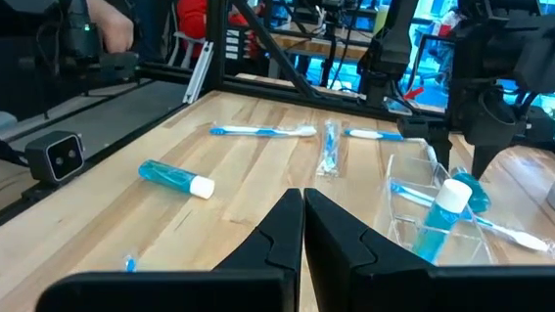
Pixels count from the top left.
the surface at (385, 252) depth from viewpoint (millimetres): 64
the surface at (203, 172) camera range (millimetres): 421
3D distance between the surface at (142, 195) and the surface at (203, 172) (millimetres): 83
